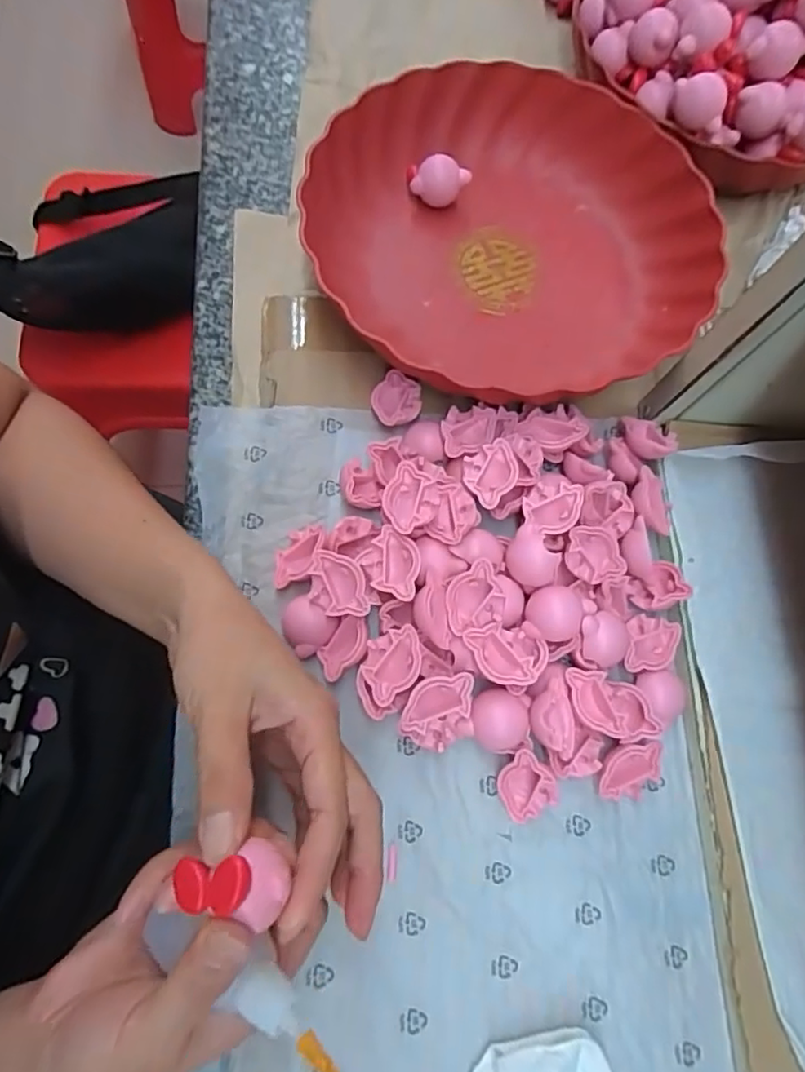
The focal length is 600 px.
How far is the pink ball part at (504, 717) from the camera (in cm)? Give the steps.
Endpoints: (501, 688), (501, 754)
Real span ≈ 3.2 cm
Apparent span = 754 − 688 = 66 px
Distance from the camera = focal length × real span ÷ apparent span = 600 × 3.2 ÷ 66 = 29.1 cm
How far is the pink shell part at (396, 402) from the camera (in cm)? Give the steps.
Endpoints: (391, 369), (391, 428)
Real span ≈ 3.4 cm
Apparent span = 428 − 369 = 59 px
Distance from the camera = focal length × real span ÷ apparent span = 600 × 3.4 ÷ 59 = 34.6 cm
